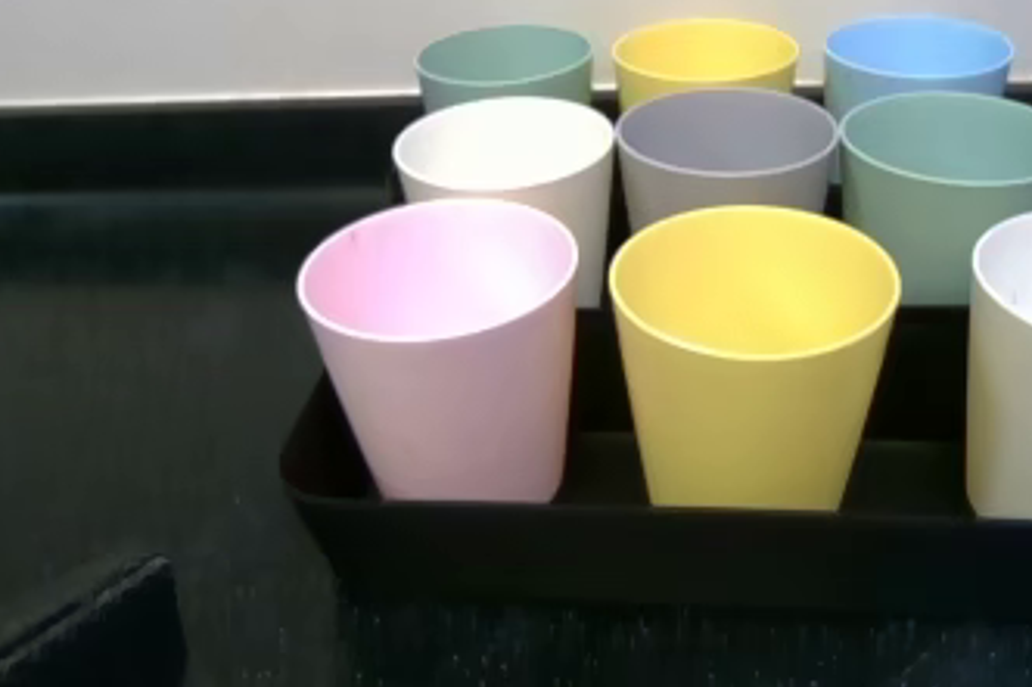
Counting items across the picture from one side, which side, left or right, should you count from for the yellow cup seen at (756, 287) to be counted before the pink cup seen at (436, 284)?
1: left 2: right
2
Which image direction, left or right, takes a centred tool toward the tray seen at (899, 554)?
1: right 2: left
1
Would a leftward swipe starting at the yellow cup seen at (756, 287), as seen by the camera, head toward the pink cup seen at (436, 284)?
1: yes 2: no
1
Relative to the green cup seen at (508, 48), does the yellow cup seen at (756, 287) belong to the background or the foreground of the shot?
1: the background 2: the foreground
2
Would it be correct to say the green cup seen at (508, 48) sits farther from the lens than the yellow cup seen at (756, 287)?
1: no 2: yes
2
